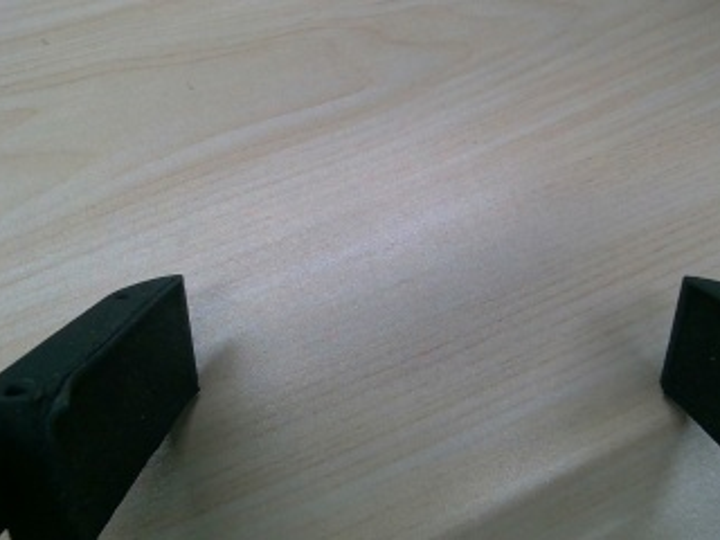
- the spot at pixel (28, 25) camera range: 21.2 centimeters
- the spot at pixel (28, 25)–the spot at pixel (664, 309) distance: 26.7 centimeters
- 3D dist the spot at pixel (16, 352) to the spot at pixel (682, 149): 22.5 centimeters
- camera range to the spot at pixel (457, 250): 15.3 centimeters
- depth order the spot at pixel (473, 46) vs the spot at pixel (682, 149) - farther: the spot at pixel (473, 46)
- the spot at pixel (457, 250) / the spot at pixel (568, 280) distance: 3.5 centimeters
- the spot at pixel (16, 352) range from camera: 14.4 centimeters
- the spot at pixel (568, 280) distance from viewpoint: 14.7 centimeters
